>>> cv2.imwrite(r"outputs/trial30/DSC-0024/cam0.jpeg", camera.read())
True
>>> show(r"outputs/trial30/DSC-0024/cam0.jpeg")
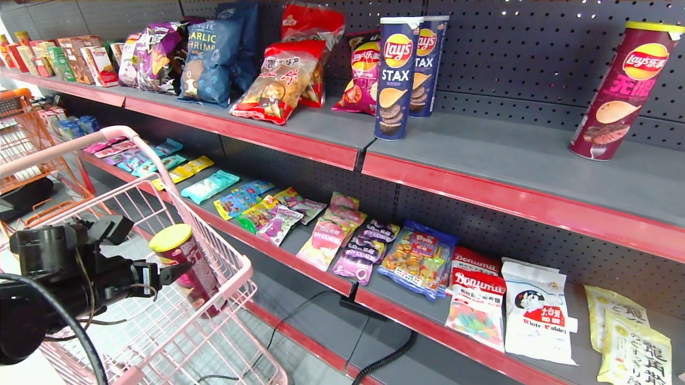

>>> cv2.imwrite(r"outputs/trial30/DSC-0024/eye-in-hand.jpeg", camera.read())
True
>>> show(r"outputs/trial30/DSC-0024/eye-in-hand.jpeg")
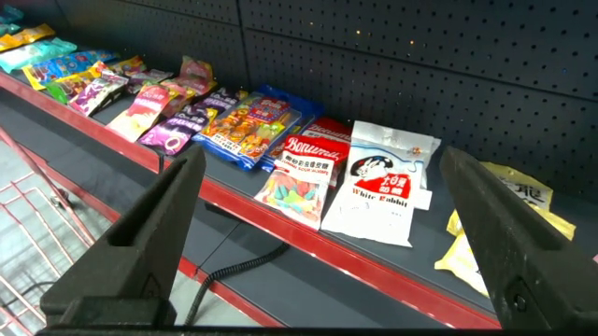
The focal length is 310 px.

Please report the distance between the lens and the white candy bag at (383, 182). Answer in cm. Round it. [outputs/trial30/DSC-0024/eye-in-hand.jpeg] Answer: 49 centimeters, roughly.
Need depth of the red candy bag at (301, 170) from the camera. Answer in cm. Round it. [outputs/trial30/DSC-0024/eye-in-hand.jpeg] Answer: Its depth is about 53 centimeters.
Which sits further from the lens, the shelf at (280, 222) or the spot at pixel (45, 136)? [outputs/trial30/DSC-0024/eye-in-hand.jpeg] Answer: The spot at pixel (45, 136) is further.
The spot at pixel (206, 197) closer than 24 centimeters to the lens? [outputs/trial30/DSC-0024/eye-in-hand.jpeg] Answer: no
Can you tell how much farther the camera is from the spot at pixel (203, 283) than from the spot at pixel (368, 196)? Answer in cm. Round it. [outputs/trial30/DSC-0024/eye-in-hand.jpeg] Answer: That's about 38 centimeters.
